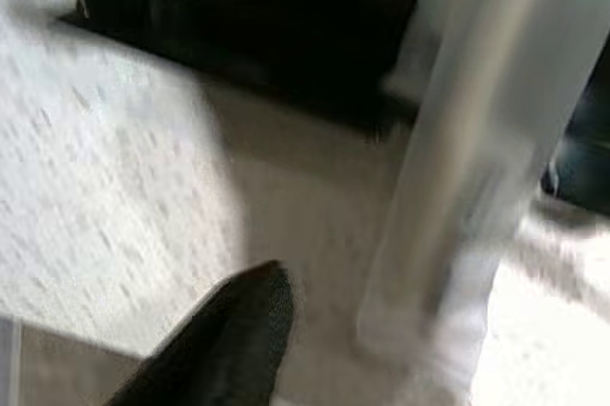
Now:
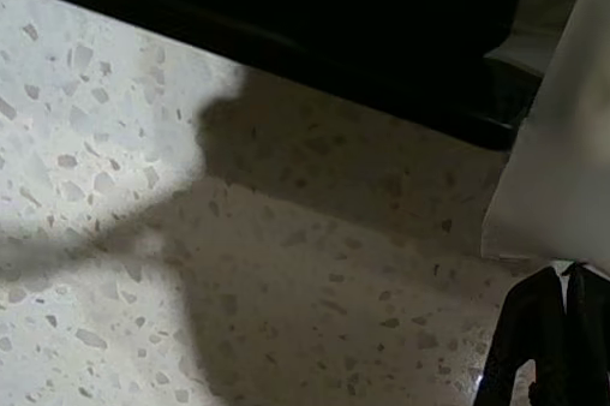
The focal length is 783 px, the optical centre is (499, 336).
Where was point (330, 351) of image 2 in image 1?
[290, 259]
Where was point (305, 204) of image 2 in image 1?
[274, 163]
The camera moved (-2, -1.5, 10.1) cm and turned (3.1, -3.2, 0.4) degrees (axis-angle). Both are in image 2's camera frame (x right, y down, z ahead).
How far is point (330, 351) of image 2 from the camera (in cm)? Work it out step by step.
In image 1: (290, 259)
Lens distortion: small
Corrected for the turn = (290, 259) rotated by (-3.1, 3.2, -0.4) degrees = (337, 304)
Shift in y = 304 - 351 = -47 px
Pixels from centre = 304 - 336 = -32 px
Depth = (focal length * move down - pixels from centre * move ahead) / shift = (783 * (-1.5) - (-32) * 10.1) / (-47) = (-1174.5 - (-323.2)) / (-47) = -851.3 / (-47) = 18.1 cm
